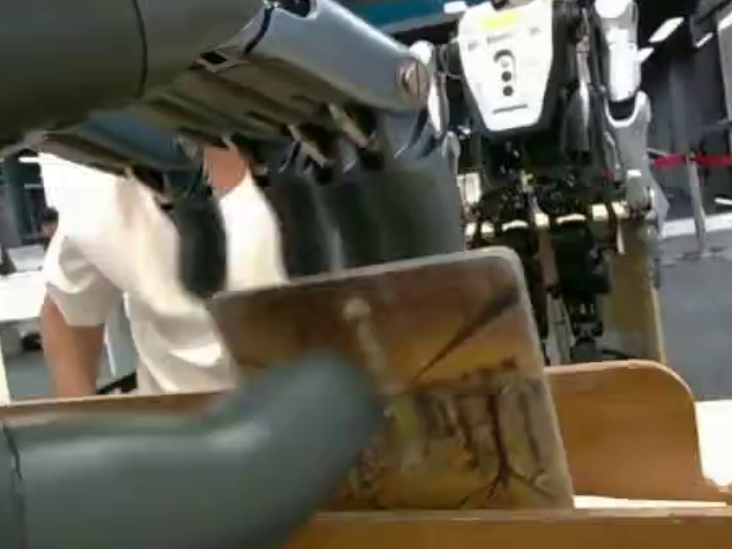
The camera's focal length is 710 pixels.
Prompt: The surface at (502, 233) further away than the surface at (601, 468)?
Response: yes

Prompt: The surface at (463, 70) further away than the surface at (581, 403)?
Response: yes

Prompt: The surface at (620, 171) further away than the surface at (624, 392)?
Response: yes

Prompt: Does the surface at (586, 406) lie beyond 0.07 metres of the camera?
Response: yes

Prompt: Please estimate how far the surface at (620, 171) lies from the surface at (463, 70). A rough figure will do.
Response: 0.52 metres

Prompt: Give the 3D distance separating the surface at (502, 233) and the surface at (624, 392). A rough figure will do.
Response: 2.04 metres

